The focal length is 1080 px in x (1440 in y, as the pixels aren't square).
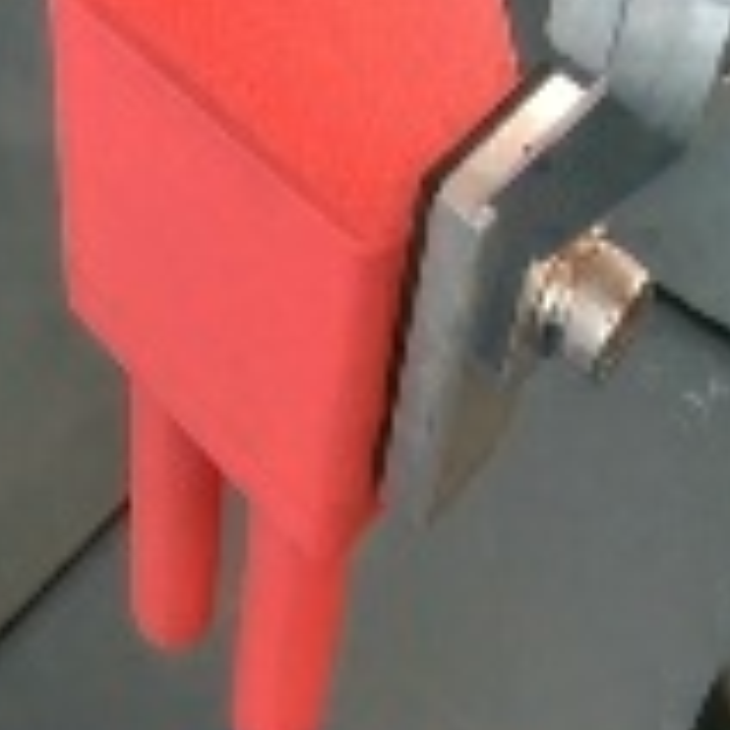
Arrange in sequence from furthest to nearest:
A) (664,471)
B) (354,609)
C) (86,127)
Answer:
(664,471), (354,609), (86,127)

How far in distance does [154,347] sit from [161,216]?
0.66 inches

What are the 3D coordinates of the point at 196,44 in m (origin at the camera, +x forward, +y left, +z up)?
(0.129, 0.020, 0.028)

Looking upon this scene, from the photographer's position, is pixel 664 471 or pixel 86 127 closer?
pixel 86 127

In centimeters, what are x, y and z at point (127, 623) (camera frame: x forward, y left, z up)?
(47.9, 10.8, -8.8)

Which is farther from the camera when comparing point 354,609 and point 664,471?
point 664,471

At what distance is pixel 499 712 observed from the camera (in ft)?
1.552

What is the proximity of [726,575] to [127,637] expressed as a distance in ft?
0.923

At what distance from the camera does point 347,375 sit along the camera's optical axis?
124 millimetres

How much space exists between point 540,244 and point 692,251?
21.22 inches

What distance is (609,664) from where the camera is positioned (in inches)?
19.45

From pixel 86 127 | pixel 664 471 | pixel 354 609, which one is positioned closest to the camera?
pixel 86 127

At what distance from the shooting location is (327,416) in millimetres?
128

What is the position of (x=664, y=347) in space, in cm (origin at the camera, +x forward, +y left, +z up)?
(61.9, -16.0, 0.5)

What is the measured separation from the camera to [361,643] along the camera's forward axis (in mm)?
486

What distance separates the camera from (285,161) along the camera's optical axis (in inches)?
4.76

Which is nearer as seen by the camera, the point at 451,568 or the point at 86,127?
the point at 86,127

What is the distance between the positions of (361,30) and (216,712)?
1.174 feet

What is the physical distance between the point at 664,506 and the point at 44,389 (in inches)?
11.94

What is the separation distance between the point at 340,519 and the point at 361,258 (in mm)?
32

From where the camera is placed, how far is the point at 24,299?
484 mm

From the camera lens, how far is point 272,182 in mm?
120

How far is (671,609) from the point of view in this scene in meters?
0.516
